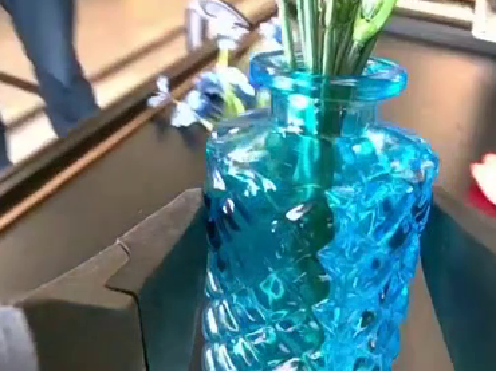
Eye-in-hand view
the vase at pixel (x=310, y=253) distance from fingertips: 2.6 cm
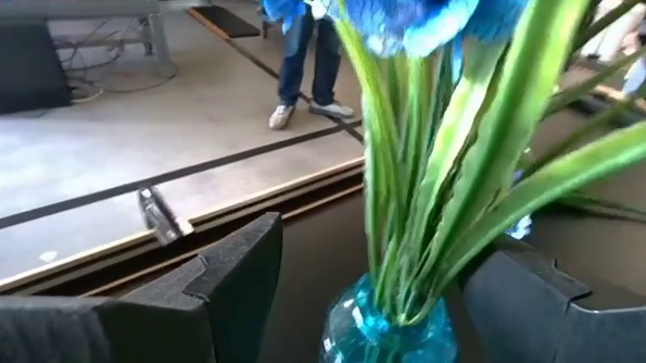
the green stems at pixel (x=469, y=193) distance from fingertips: 3.9 cm
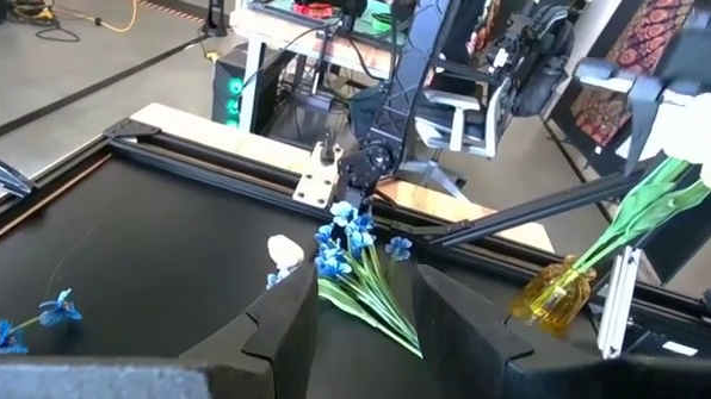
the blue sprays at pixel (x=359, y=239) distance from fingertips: 35.9 cm
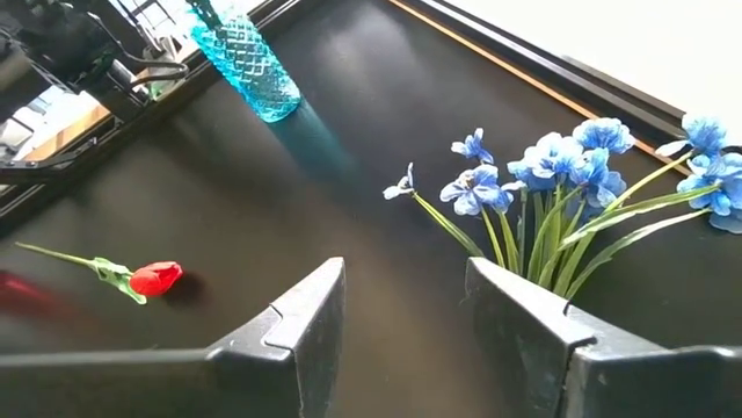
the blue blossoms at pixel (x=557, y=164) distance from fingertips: 15.3 cm
